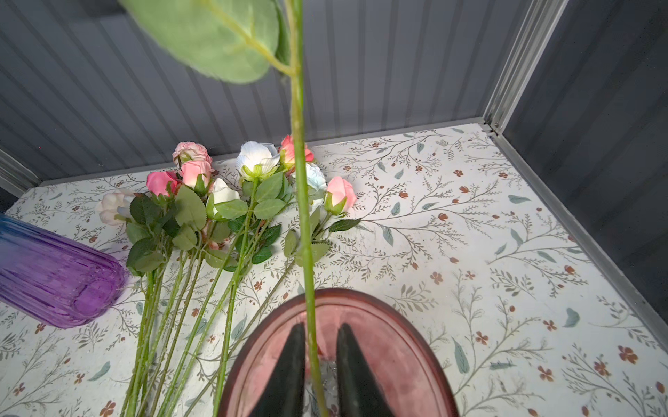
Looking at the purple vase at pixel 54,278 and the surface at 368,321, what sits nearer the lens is the surface at 368,321.
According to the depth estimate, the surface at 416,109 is 54.7 cm from the camera.
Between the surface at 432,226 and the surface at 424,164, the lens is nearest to the surface at 432,226.
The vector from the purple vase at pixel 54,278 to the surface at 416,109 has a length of 68.6 cm.
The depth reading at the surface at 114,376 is 30.9 cm.
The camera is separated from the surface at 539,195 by 39.6 cm.
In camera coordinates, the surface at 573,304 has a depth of 29.3 cm.
